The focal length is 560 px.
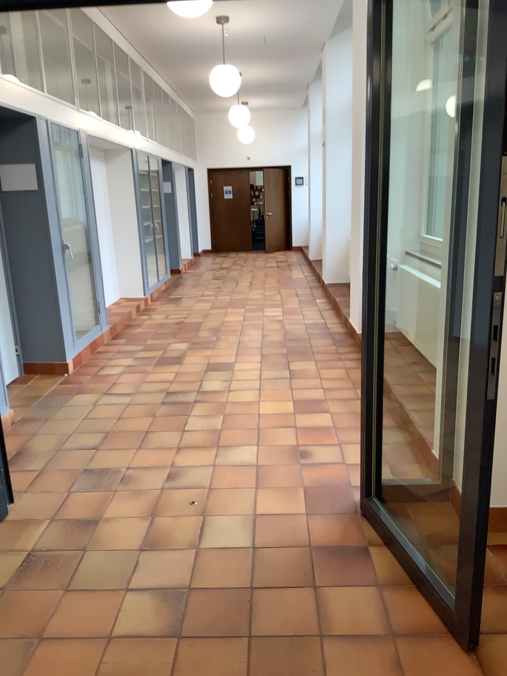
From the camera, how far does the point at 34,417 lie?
3965mm

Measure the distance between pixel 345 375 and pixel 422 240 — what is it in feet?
4.30

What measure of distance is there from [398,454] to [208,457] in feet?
3.60

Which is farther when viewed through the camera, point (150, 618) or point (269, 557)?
point (269, 557)

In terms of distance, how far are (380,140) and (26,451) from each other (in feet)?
8.75

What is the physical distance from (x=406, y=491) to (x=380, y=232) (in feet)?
4.26

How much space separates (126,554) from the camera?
2.44 metres

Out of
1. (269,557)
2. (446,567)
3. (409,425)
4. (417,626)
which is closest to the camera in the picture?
(417,626)

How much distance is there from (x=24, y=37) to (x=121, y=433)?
299 cm

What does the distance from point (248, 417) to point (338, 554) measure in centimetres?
160

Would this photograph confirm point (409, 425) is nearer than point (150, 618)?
No

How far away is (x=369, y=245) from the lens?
2488 millimetres

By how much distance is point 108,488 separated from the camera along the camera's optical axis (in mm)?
2990

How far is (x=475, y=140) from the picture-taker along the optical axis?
7.50 ft

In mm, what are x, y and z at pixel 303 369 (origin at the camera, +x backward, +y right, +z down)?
(-4875, 445, 339)

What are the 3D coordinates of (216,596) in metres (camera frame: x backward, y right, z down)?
(-2.16, -0.14, 1.02)

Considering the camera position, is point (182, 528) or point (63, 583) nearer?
point (63, 583)

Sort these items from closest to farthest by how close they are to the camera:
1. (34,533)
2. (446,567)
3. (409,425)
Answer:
(446,567) → (34,533) → (409,425)

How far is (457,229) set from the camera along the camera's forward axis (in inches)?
98.7

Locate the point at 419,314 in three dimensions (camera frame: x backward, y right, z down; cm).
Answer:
(-452, 135, -13)

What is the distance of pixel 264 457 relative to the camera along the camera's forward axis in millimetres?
3307

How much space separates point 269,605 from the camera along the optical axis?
2.11m

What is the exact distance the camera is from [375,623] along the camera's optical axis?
2004 millimetres
